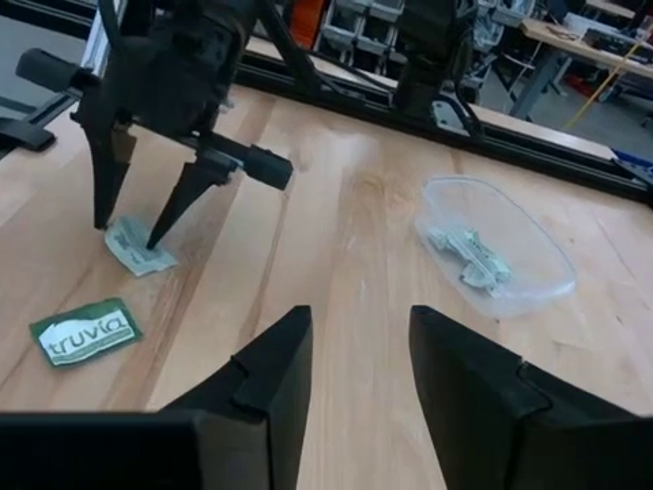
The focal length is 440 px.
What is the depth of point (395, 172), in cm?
49.5
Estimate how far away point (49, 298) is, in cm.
27.0
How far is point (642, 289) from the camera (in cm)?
45.2
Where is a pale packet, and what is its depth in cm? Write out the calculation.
Pixel: (139, 252)
Endpoints: (123, 264), (148, 239)
Apparent span = √((148 − 123)² + (264 − 239)²) = 35 px
Real span ≈ 2.6 cm
Depth = focal length × real span / apparent span = 440 × 2.6 / 35 = 32.7 cm
